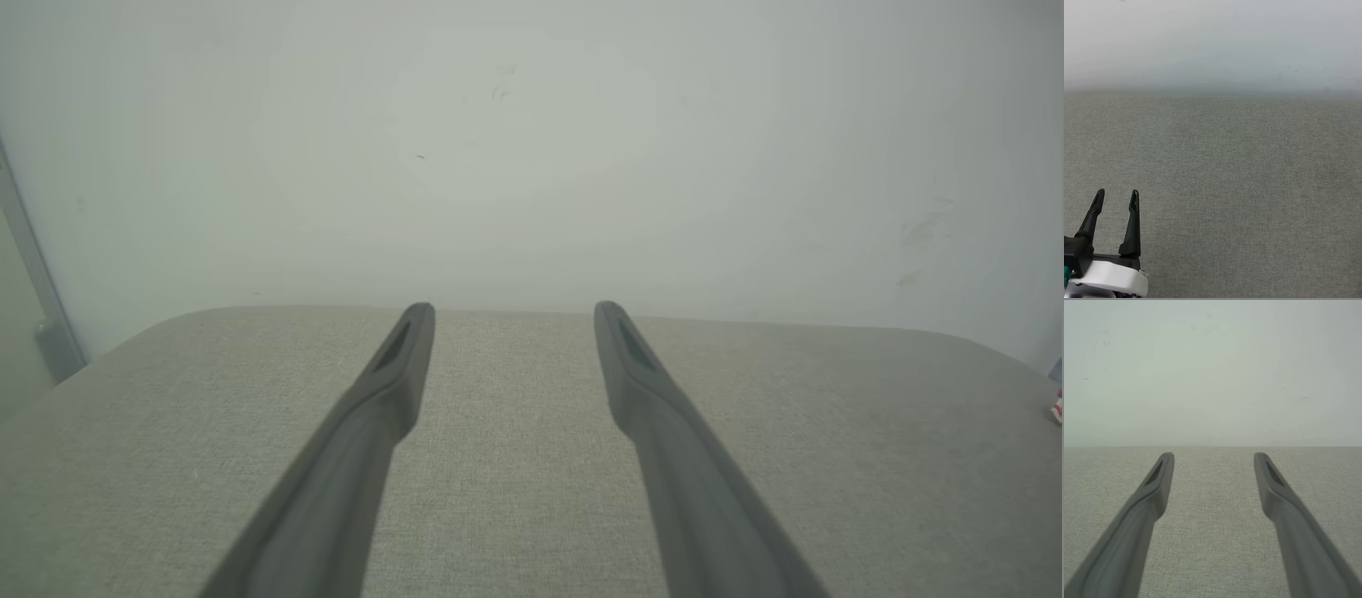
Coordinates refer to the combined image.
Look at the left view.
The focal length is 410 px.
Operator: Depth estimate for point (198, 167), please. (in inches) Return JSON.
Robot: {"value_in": 22.3}
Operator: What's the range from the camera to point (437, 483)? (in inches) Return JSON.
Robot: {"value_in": 10.3}
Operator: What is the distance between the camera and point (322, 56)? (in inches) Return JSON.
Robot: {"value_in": 20.4}
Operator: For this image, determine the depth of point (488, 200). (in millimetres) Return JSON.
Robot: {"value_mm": 608}
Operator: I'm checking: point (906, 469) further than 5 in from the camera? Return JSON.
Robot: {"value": true}
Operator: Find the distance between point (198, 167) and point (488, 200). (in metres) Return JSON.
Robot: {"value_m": 0.416}
